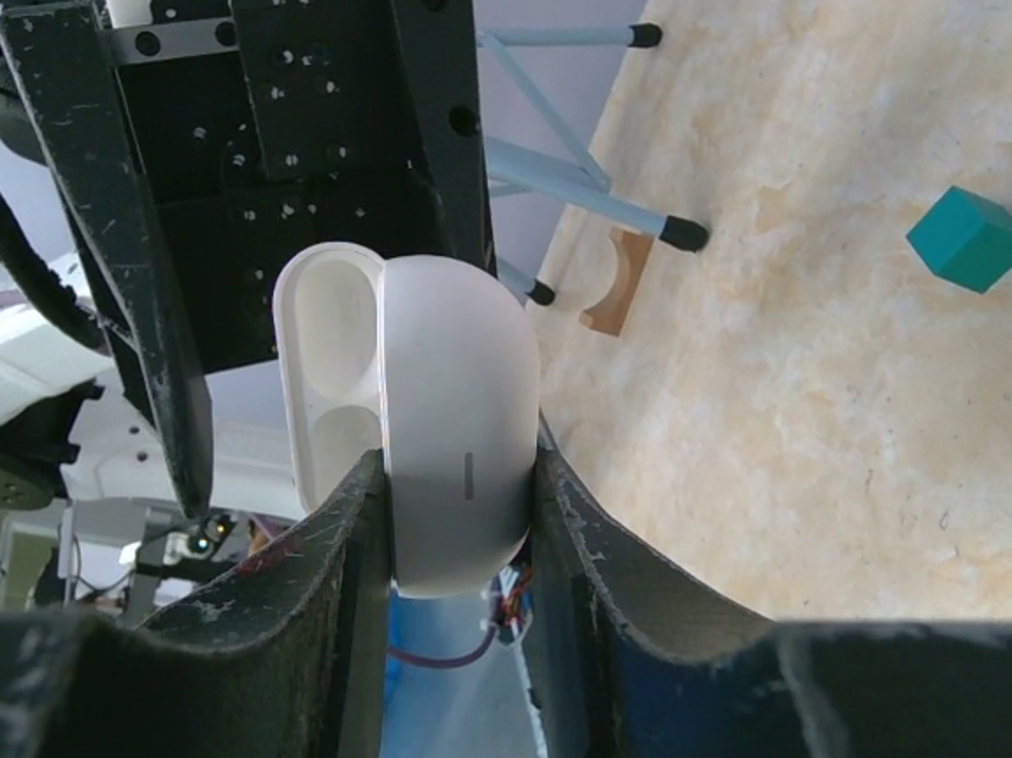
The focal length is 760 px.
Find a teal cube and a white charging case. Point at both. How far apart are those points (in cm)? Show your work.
Teal cube: pixel (970, 241), depth: about 26.3 cm
White charging case: pixel (407, 348), depth: about 11.6 cm
Offset in the image plane: about 18.5 cm
Depth offset = 26.3 - 11.6 = 14.7 cm
Straight-line distance = sqrt(offset in the image plane^2 + depth offset^2) = sqrt(18.5^2 + 14.7^2) = 23.6 cm
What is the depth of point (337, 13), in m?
0.19
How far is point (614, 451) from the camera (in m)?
0.52
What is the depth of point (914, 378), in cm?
30.2
